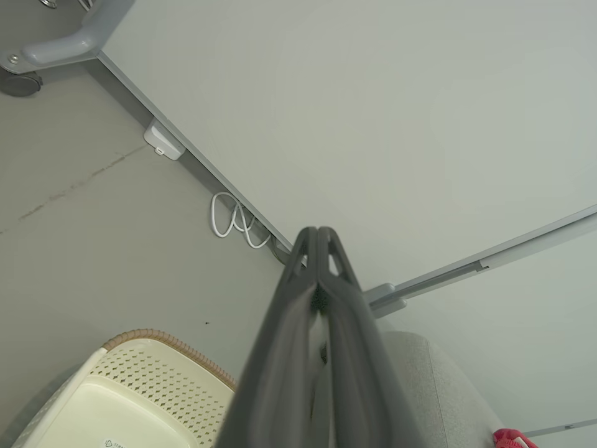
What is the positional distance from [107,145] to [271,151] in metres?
0.34

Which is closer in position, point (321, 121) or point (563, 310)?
point (321, 121)

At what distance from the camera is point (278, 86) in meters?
0.62

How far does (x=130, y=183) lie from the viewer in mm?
647

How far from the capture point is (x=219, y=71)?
62.2 cm

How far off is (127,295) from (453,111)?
70.5 centimetres

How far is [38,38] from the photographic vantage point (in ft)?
2.05

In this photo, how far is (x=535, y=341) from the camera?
3.052ft

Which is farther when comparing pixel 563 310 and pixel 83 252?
pixel 563 310

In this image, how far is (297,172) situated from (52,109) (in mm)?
492

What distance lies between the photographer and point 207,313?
0.65m

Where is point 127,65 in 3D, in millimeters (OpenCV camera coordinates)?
(-359, -334, 647)

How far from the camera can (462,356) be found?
40.74 inches

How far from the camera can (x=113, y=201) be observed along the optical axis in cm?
60.2

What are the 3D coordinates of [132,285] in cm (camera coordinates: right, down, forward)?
(-29.2, 10.9, 55.8)

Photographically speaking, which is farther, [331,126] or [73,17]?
[73,17]

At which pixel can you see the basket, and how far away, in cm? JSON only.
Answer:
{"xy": [133, 373], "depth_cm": 44.1}

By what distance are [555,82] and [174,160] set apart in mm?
847
